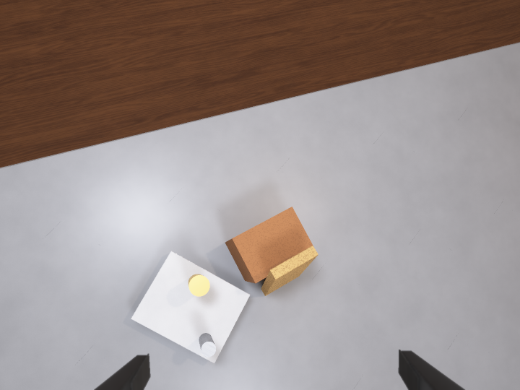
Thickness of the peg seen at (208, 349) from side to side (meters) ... 0.015
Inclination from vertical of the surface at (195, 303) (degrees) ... 90
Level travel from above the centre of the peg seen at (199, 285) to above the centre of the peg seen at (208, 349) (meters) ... 0.066
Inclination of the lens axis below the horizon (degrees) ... 75
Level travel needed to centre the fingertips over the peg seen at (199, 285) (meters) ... 0.027
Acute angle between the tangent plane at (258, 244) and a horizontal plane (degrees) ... 0
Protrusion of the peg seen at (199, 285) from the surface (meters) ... 0.066
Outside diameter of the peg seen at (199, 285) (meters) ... 0.021
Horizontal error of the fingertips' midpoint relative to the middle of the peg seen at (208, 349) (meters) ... 0.046
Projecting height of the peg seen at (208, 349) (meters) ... 0.054
